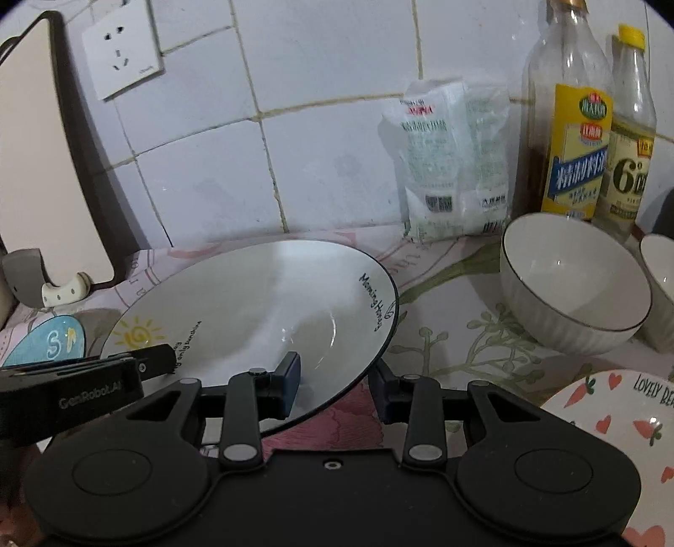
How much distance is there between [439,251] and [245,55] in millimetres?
249

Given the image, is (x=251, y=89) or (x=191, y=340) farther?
(x=251, y=89)

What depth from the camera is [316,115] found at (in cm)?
25.2

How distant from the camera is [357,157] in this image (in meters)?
0.280

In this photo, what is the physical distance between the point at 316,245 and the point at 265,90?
153 millimetres

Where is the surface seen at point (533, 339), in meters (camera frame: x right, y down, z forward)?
(0.143, 0.034, 0.186)

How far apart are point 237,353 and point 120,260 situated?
24.0 centimetres

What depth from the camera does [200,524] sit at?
3.7 cm

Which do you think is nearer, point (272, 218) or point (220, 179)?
point (220, 179)

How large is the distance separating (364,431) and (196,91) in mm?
310

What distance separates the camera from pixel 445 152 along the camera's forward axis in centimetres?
22.9

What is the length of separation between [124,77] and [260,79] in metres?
0.145

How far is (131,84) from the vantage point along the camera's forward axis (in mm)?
213

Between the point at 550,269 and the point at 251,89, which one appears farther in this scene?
the point at 251,89

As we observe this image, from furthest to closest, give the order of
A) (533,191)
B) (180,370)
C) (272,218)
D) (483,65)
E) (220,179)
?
(272,218) > (220,179) > (533,191) > (483,65) > (180,370)

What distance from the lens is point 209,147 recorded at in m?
0.272

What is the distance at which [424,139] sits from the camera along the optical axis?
8.82 inches

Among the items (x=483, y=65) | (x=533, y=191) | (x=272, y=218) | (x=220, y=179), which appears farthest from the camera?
(x=272, y=218)

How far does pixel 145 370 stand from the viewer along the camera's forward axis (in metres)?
0.152

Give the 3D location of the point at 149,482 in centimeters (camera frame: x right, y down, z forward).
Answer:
(-3.3, 3.5, 4.2)

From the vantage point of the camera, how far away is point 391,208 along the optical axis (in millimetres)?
313

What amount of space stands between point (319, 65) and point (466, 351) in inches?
10.05

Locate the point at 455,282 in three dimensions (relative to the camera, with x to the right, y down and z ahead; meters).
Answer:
(0.099, -0.007, 0.237)
